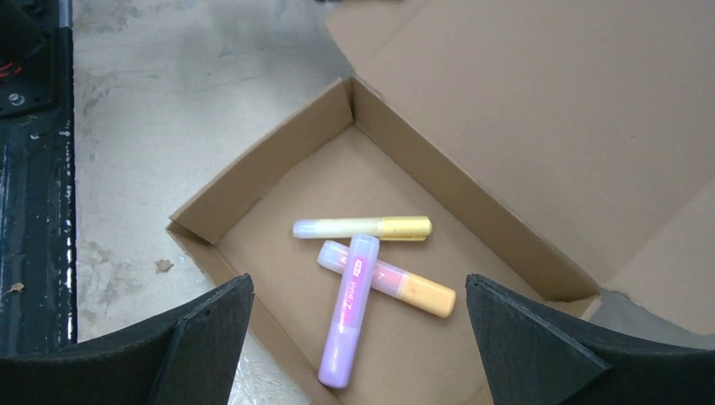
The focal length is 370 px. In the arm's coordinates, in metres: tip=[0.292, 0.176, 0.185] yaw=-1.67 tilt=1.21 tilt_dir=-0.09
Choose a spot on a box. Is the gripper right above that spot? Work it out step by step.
Box: at (497, 128)
Spot straight below the gripper: (366, 314)
Error right in the picture ≈ 0.103 m
Error up in the picture ≈ 0.134 m
Picture right, in the arm's axes = (cos(yaw), sin(yaw)) = (cos(-1.67), sin(-1.67)) = (-0.099, -0.995)
Picture up, in the arm's axes = (-sin(yaw), cos(yaw)) = (0.995, -0.099)
Move = error right * picture right + error up * picture up = 0.103 * (-0.099, -0.995) + 0.134 * (0.995, -0.099) = (0.123, -0.116) m
Goal = tip + move = (0.292, 0.176) + (0.123, -0.116) = (0.415, 0.060) m
Length of the move = sqrt(0.123^2 + (-0.116)^2) = 0.169 m
Lined up (within 0.02 m)? 0.169 >= 0.02, so no
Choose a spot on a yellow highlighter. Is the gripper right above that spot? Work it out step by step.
Yellow highlighter: at (390, 228)
Spot straight below the gripper: (366, 314)
Error right in the picture ≈ 0.020 m
Error up in the picture ≈ 0.069 m
Picture right, in the arm's axes = (cos(yaw), sin(yaw)) = (cos(-1.67), sin(-1.67)) = (-0.099, -0.995)
Picture up, in the arm's axes = (-sin(yaw), cos(yaw)) = (0.995, -0.099)
Move = error right * picture right + error up * picture up = 0.020 * (-0.099, -0.995) + 0.069 * (0.995, -0.099) = (0.067, -0.027) m
Goal = tip + move = (0.292, 0.176) + (0.067, -0.027) = (0.359, 0.149) m
Length of the move = sqrt(0.067^2 + (-0.027)^2) = 0.072 m
Lined up (within 0.02 m)? 0.072 >= 0.02, so no
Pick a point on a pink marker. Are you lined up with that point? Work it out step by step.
Pink marker: at (343, 335)
Spot straight below the gripper: (366, 314)
Error right in the picture ≈ -0.018 m
Error up in the picture ≈ -0.016 m
Picture right, in the arm's axes = (cos(yaw), sin(yaw)) = (cos(-1.67), sin(-1.67)) = (-0.099, -0.995)
Picture up, in the arm's axes = (-sin(yaw), cos(yaw)) = (0.995, -0.099)
Move = error right * picture right + error up * picture up = -0.018 * (-0.099, -0.995) + (-0.016) * (0.995, -0.099) = (-0.014, 0.019) m
Goal = tip + move = (0.292, 0.176) + (-0.014, 0.019) = (0.278, 0.195) m
Length of the move = sqrt((-0.014)^2 + 0.019^2) = 0.024 m
Lined up (within 0.02 m)? 0.024 >= 0.02, so no
